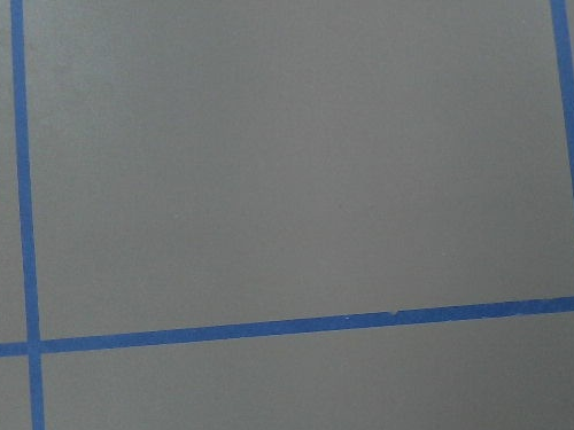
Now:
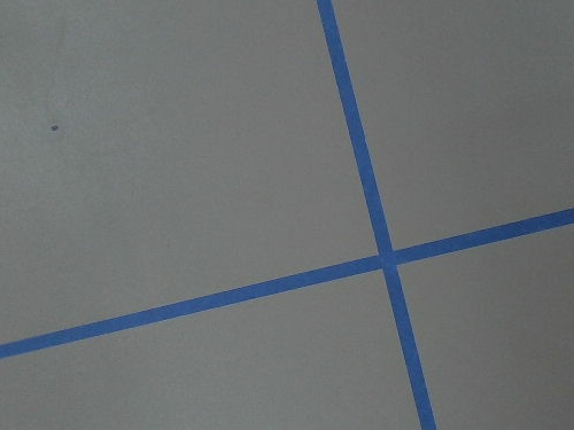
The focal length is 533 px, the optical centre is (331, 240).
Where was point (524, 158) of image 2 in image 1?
[171, 274]
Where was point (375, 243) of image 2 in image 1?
[33, 329]
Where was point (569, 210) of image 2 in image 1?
[203, 328]
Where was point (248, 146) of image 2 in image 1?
out of view
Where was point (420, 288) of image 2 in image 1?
[65, 377]
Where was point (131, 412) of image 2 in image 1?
out of view
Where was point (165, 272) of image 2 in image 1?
out of view
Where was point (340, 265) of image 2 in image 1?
[0, 344]
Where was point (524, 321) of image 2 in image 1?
[148, 423]
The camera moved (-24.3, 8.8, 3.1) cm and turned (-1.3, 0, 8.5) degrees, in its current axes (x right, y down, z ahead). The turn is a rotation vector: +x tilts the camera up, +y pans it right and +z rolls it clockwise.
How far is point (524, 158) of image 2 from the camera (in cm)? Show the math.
In image 1: (171, 274)
Lens distortion: small
With the camera's turn undone = (171, 274) rotated by (1.3, 0, -8.5) degrees = (177, 285)
Shift in x = 177 − 524 = -347 px
Pixels from centre = 177 − 331 = -154 px
Depth = (focal length × move right − pixels from centre × move ahead) ÷ shift = (533 × (-24.3) − (-154) × 3.1) ÷ (-347) = (-12951.9 − (-477.4)) ÷ (-347) = -12474.5 ÷ (-347) = 35.9 cm
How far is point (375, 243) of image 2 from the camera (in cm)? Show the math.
In image 1: (33, 329)
Lens distortion: small
With the camera's turn undone = (33, 329) rotated by (1.3, 0, -8.5) degrees = (50, 359)
Shift in x = 50 − 375 = -325 px
Pixels from centre = 50 − 331 = -281 px
Depth = (focal length × move right − pixels from centre × move ahead) ÷ shift = (533 × (-24.3) − (-281) × 3.1) ÷ (-325) = (-12951.9 − (-871.1)) ÷ (-325) = -12080.8 ÷ (-325) = 37.2 cm
